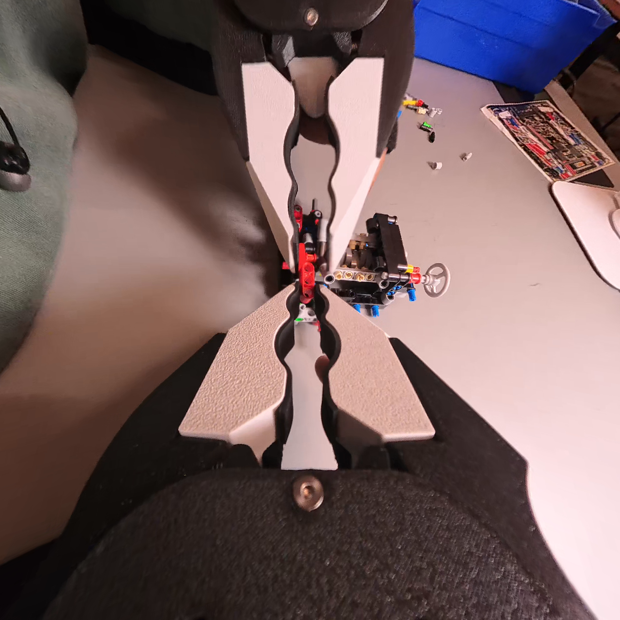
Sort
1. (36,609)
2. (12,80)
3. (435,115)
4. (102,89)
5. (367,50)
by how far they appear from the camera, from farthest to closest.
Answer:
(435,115)
(102,89)
(12,80)
(367,50)
(36,609)

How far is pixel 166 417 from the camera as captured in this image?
0.219 feet

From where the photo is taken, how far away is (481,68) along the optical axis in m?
0.43

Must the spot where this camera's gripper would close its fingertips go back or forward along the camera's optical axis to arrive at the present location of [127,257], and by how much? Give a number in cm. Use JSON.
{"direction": "forward", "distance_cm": 2.9}

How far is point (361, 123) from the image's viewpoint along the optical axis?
0.13m

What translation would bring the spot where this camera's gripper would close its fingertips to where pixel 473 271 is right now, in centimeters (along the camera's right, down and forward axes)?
(16.0, -2.3, 10.2)

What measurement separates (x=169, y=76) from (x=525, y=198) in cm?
42.8

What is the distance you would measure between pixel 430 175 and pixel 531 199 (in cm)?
14.6

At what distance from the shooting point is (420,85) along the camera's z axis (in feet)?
1.25

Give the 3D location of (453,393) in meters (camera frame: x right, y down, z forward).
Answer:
(0.041, 0.024, 0.074)

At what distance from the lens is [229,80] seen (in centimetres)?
12.5

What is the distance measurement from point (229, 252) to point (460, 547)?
0.20 metres

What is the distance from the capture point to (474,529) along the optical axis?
0.04 meters

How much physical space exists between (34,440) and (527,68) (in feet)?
2.44

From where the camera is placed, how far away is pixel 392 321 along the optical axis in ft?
0.69

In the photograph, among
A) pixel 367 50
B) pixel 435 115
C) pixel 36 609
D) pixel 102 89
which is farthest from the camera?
pixel 435 115

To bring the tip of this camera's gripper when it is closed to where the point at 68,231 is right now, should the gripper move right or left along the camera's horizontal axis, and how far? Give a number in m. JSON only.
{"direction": "left", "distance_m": 0.166}

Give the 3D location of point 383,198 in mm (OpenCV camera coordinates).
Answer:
(76, -115, 267)

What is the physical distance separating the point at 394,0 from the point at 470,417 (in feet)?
0.56

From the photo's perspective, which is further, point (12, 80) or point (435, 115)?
point (435, 115)

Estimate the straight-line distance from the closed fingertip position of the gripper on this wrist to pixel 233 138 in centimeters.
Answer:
19.5

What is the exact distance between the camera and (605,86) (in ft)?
8.45

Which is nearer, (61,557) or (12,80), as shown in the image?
(61,557)

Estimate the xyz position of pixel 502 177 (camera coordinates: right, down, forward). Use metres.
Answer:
(0.247, -0.170, 0.334)

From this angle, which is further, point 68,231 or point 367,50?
point 68,231

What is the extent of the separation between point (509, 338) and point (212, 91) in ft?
1.22

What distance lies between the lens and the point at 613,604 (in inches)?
6.49
